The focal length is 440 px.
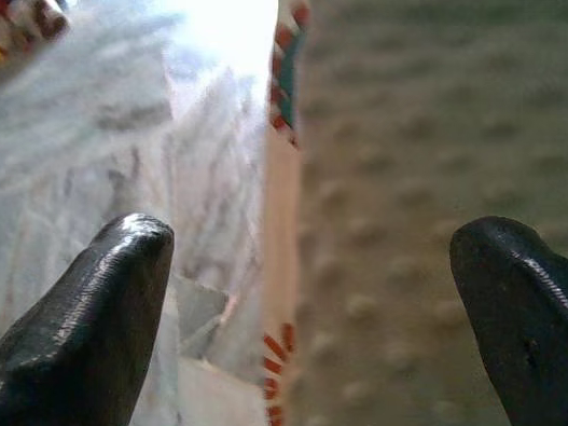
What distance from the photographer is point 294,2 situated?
0.18m

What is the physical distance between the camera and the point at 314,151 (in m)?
0.16

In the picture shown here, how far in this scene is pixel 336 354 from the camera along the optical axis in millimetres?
125

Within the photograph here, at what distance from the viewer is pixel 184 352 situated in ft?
2.01

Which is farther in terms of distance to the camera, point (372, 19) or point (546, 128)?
point (372, 19)

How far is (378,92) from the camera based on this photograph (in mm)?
157

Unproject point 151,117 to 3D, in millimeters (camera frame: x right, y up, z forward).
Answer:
(-279, 202, 933)

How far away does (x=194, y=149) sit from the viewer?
2.792 feet

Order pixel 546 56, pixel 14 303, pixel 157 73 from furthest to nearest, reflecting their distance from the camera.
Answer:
pixel 157 73, pixel 14 303, pixel 546 56

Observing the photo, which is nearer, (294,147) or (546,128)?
(546,128)

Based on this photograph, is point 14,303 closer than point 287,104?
No

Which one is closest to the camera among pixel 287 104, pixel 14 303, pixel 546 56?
pixel 546 56

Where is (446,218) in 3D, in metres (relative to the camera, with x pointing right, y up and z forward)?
(0.048, -0.002, 0.131)

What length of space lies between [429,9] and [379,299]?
10.6cm

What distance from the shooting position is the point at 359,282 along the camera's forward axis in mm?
131

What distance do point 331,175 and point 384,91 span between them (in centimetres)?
3.6

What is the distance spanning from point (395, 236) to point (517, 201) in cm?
3.6

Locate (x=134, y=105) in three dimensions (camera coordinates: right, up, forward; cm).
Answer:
(-32.9, 23.7, 97.2)

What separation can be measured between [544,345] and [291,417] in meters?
0.08

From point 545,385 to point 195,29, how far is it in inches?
45.49

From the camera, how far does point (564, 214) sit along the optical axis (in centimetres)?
12.3

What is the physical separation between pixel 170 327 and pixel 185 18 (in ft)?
2.72

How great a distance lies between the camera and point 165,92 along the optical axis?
3.180 feet
